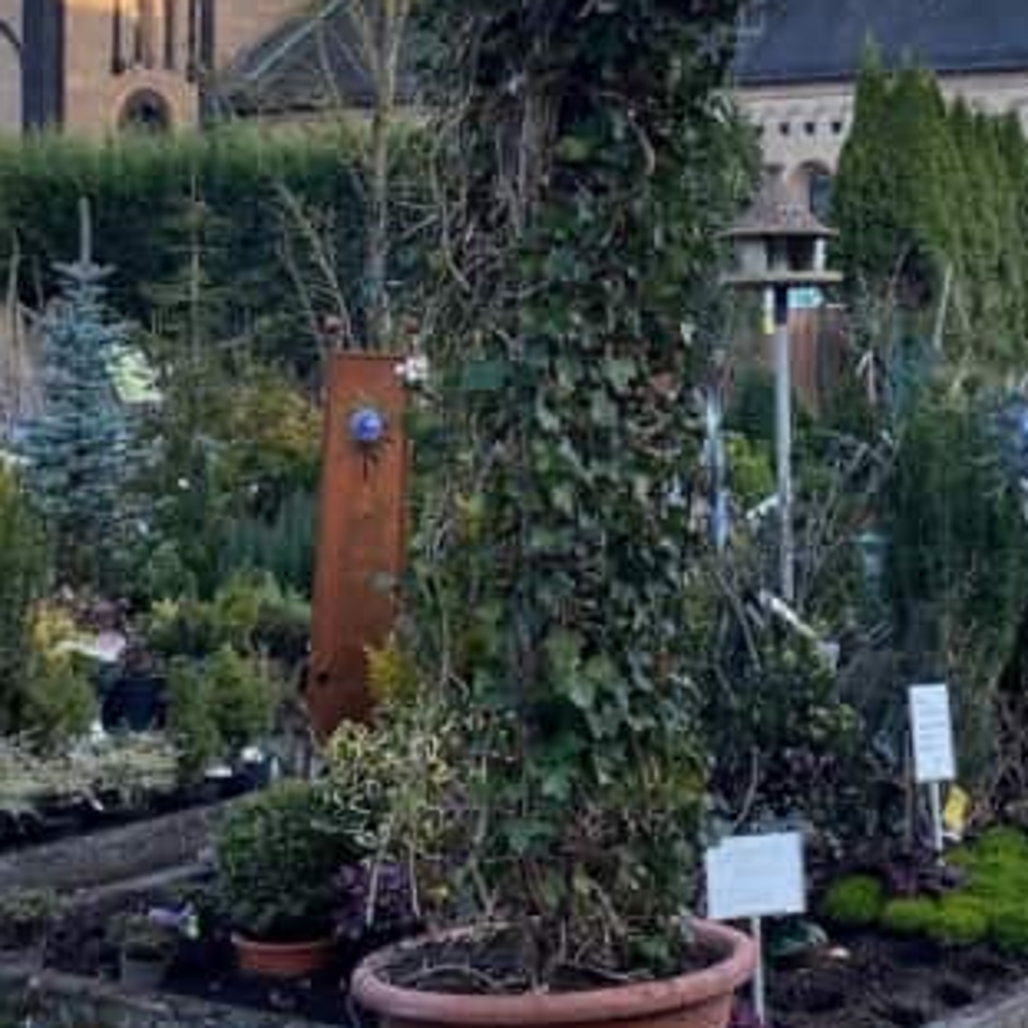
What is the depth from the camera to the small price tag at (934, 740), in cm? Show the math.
Opposite edges: (927, 682), (935, 786)
Actual size across the line of sight ≈ 28.7 cm
Size in pixels = √((935 - 927)² + (786 - 682)²) = 104 px
Focal length ≈ 2460 px
Distance = focal length · actual size / size in pixels = 2460 · 28.7 / 104 = 678.9 cm
